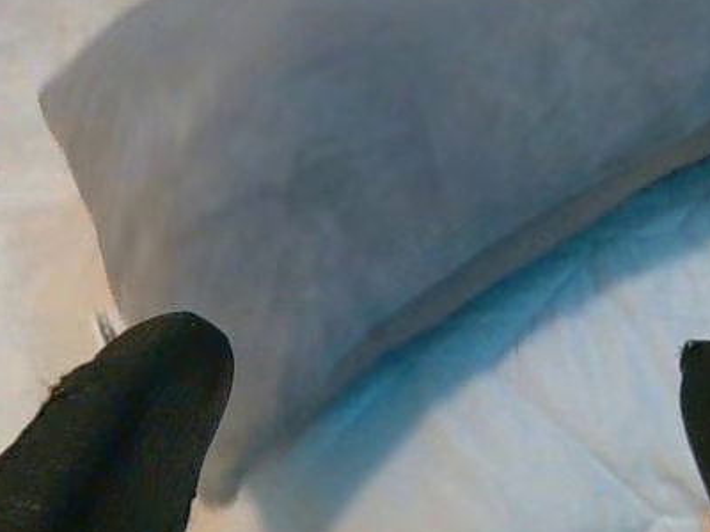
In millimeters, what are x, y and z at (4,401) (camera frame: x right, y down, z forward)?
(-182, 72, 384)

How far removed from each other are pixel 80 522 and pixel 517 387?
26.1cm

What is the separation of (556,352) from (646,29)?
0.13 meters

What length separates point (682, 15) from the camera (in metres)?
0.26

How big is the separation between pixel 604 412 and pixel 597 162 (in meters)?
0.10

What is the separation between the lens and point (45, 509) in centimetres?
6.0

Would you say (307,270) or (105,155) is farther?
(105,155)

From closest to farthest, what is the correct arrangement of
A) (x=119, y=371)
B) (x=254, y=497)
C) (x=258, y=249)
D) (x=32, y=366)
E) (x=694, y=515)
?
(x=119, y=371)
(x=258, y=249)
(x=694, y=515)
(x=254, y=497)
(x=32, y=366)

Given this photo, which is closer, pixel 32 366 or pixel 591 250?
pixel 591 250

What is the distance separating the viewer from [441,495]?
0.29 metres

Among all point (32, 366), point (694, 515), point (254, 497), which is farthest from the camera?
point (32, 366)

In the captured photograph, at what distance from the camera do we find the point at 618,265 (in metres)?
0.33

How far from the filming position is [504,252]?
11.27 inches

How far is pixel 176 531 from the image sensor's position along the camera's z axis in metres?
0.08

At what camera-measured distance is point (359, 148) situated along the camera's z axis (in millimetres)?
243

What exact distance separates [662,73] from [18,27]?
26.84 inches

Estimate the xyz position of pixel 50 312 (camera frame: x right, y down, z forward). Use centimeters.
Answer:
(-17.2, 2.8, 42.0)

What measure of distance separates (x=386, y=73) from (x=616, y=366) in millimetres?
155

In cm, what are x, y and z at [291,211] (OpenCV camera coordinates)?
(-2.0, -1.7, 23.9)

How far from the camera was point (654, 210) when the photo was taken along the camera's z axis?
0.34 m

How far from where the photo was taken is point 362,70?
0.811 ft

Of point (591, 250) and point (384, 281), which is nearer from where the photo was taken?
point (384, 281)

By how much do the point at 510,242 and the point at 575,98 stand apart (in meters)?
0.06
